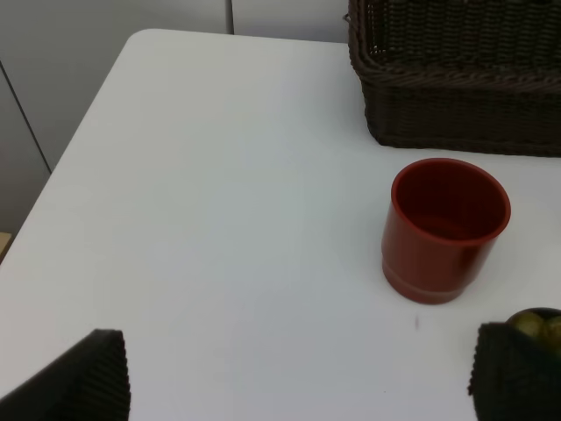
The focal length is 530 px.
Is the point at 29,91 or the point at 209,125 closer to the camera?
the point at 209,125

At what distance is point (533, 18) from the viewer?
1.851 ft

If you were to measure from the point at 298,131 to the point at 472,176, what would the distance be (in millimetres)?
195

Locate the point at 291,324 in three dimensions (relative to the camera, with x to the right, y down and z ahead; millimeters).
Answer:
(5, 82, 396)

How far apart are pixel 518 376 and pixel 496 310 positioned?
332 mm

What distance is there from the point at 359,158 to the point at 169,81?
0.737ft

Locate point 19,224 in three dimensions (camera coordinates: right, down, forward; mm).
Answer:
(-503, 21, 1018)

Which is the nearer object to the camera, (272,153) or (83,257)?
(83,257)

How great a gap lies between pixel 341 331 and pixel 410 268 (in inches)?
2.71

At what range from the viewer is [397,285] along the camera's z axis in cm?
41.1

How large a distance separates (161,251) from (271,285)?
9.5 centimetres

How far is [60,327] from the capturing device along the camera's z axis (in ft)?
1.272

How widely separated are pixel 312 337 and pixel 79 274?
0.615 feet

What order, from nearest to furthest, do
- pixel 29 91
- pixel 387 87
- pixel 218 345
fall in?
pixel 218 345, pixel 387 87, pixel 29 91

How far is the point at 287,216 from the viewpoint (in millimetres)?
462

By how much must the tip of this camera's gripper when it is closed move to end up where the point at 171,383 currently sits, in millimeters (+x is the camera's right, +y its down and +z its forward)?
(-81, 85, 240)

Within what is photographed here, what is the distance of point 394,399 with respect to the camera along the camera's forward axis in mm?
363

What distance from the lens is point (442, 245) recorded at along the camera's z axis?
34.5 centimetres

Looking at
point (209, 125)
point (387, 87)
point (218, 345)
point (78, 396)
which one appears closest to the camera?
point (78, 396)

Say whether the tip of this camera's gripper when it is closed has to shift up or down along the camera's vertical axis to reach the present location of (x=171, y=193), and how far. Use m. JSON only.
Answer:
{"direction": "up", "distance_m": 0.048}

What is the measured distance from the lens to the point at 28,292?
0.405 metres

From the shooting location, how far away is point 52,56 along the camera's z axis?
70.6cm

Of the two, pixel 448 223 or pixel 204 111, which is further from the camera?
pixel 204 111

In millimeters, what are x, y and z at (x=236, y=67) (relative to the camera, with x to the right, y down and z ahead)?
(-55, -164, 596)

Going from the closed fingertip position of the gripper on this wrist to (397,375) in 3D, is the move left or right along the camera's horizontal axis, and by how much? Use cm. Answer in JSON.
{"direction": "right", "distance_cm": 7.5}

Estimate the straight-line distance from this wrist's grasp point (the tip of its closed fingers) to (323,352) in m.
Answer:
0.270

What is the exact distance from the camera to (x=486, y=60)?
586mm
